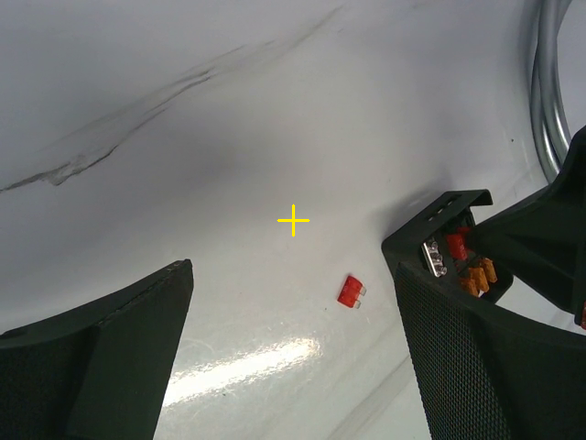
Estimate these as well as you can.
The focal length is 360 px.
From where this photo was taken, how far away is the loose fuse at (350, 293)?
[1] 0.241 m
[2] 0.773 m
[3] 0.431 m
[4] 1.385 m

[1]

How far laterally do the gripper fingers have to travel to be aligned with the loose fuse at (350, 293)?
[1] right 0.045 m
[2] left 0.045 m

[1]

